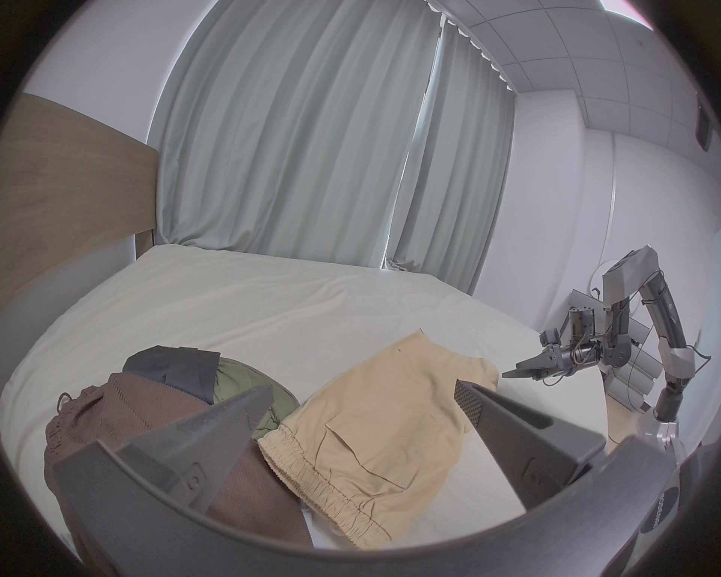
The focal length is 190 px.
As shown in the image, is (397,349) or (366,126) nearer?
(397,349)

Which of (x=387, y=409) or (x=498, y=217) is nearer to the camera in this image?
(x=387, y=409)

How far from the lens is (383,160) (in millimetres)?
1112

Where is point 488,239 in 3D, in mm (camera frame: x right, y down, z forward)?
(1454, -552, 1921)

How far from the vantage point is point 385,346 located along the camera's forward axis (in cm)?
46.0

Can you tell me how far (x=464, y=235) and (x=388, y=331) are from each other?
1.662 meters

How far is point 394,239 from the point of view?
4.656 ft

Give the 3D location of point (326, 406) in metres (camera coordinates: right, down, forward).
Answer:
(-0.041, 0.146, 0.216)

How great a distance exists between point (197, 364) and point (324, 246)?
1.061m

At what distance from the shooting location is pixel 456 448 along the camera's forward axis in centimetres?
20.9

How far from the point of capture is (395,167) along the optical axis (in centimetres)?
117.0

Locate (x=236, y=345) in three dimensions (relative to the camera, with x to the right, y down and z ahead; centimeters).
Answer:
(-23.4, 10.8, 32.1)

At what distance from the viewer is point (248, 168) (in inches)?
31.86

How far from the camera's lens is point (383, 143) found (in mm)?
1061

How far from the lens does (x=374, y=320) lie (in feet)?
1.928

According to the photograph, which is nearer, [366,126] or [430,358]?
[430,358]

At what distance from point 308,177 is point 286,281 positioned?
2.119 ft

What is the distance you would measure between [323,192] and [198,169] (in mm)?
687

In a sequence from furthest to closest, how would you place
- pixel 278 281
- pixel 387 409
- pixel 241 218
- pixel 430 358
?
pixel 241 218 > pixel 278 281 > pixel 430 358 > pixel 387 409

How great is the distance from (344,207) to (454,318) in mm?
886

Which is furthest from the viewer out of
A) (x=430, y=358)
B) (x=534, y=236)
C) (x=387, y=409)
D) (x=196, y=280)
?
(x=534, y=236)

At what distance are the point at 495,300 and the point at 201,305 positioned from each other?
242.0 cm

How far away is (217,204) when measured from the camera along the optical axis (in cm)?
80.3
